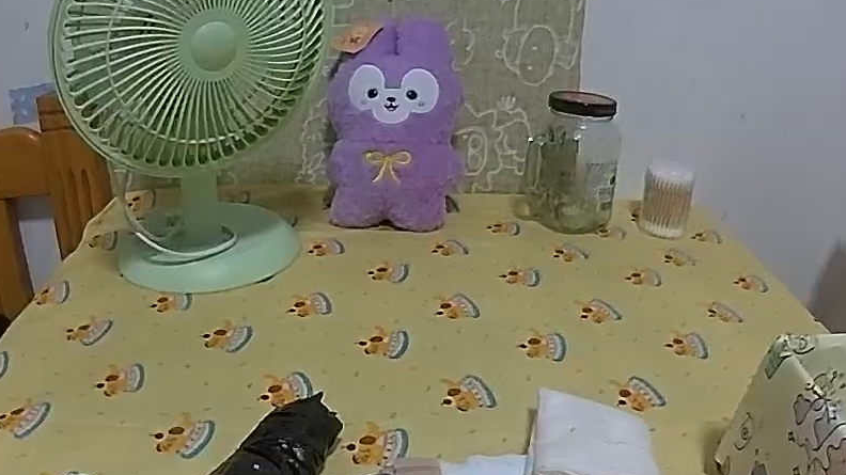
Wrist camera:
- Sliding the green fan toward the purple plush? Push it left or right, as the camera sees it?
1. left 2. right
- 2
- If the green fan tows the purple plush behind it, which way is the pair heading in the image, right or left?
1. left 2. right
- 1
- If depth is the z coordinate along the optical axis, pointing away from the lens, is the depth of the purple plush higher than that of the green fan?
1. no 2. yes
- 2
